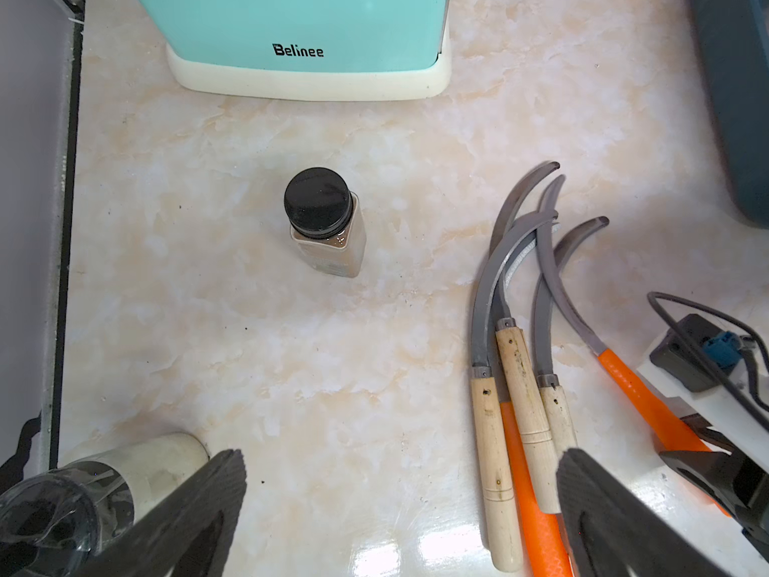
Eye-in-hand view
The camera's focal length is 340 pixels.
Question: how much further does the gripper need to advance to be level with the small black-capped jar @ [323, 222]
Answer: 140 mm or so.

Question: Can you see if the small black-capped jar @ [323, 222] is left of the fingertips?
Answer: yes

